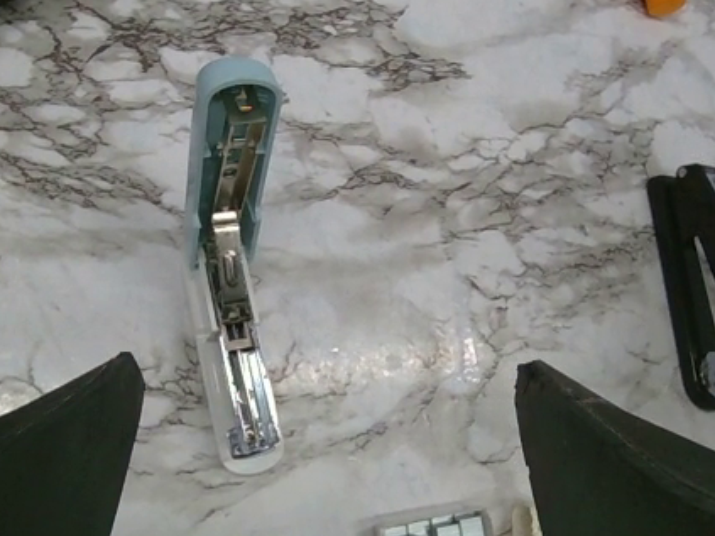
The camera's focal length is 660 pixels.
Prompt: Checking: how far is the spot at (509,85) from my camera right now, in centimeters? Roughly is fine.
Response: 42

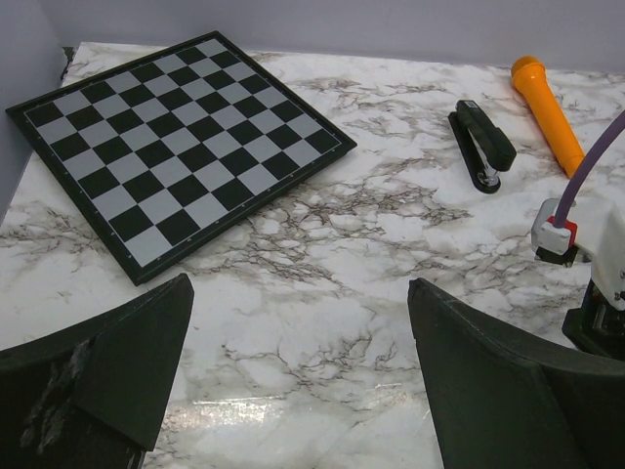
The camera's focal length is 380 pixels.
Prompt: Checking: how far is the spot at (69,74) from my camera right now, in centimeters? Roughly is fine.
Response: 55

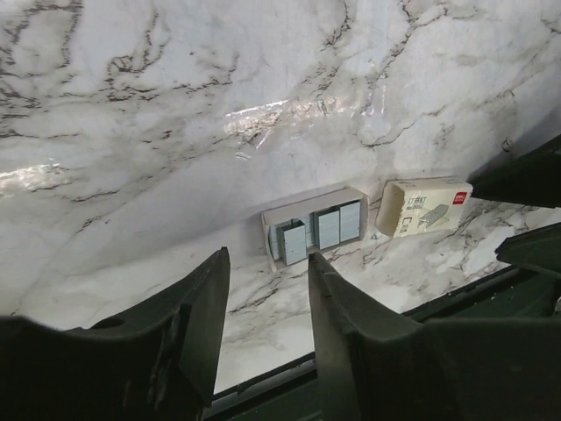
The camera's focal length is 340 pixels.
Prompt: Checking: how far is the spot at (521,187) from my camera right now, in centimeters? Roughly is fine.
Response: 22

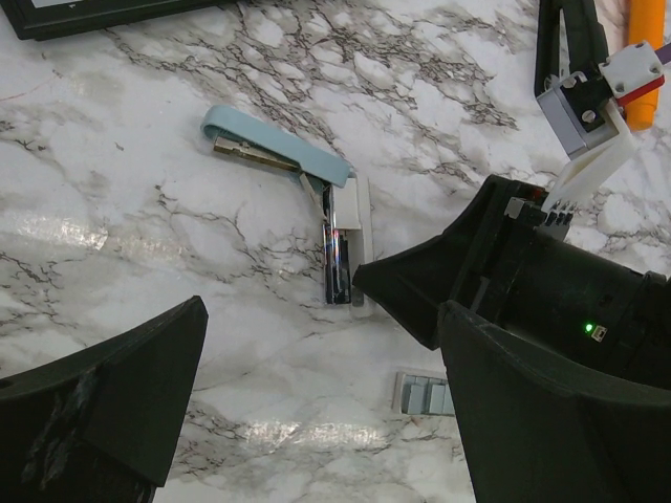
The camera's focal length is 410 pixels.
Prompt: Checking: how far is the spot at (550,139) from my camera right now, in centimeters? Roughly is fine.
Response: 43

